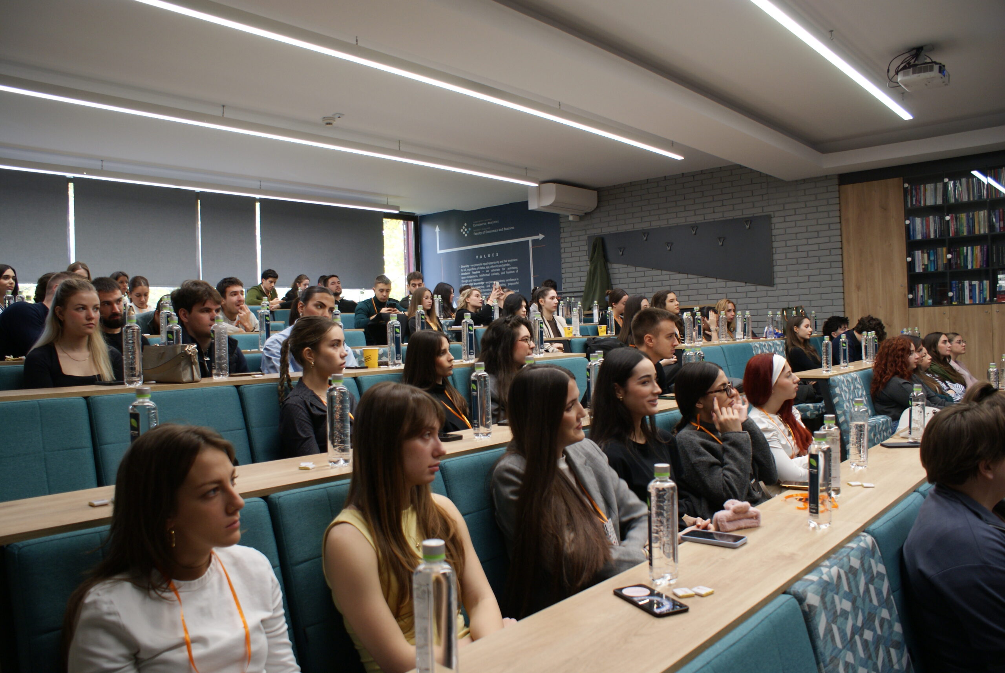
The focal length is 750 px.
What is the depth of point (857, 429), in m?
2.561
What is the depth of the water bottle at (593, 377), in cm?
317.0
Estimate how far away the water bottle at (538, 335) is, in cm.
433.0
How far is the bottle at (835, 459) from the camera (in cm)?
243.0
